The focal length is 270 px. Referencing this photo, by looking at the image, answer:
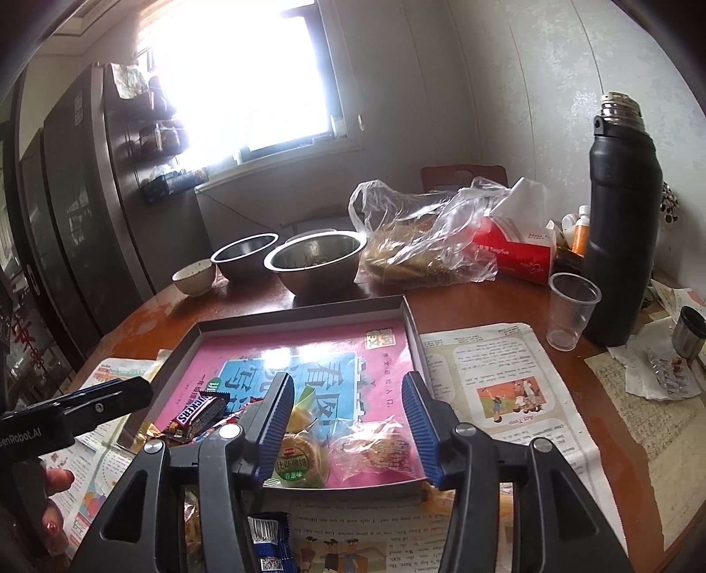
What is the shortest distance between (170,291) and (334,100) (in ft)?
3.846

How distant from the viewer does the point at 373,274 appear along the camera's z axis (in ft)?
1.481

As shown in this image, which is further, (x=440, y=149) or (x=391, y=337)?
(x=440, y=149)

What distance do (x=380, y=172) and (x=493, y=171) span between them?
0.557 meters

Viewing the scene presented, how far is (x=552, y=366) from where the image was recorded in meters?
0.225

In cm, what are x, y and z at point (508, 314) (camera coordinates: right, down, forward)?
(21.2, 0.8, 31.8)

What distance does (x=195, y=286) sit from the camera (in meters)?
0.528

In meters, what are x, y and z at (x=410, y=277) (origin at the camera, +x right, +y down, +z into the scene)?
(0.094, -0.048, 0.417)

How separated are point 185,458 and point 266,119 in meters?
1.553

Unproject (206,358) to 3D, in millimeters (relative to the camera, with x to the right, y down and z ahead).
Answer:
(-195, 68, 326)

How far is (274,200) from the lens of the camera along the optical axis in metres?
1.288

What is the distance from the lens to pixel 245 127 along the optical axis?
114.3 centimetres

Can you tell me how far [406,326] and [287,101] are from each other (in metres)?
1.404

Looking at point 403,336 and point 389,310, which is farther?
point 389,310

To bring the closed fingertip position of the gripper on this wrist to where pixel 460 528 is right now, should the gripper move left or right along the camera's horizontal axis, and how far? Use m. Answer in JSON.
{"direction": "right", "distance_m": 0.023}

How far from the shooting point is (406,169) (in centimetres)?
122.1

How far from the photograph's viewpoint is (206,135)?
1119 millimetres

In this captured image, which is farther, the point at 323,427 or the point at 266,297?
the point at 266,297

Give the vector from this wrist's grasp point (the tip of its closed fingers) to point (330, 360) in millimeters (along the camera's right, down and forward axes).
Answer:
(-23, 21, 164)

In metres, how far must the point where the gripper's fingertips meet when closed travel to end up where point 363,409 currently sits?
0.115

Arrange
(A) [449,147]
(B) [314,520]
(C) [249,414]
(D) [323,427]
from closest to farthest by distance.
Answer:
1. (C) [249,414]
2. (B) [314,520]
3. (D) [323,427]
4. (A) [449,147]

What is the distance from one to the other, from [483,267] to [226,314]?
437 mm

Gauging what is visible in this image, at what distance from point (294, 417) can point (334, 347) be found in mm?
123

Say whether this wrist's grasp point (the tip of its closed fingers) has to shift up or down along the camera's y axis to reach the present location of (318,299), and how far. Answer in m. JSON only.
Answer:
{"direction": "up", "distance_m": 0.051}

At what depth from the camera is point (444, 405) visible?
0.300ft

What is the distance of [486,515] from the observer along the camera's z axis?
1.69 inches

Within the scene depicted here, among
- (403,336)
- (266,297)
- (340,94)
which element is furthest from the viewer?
(340,94)
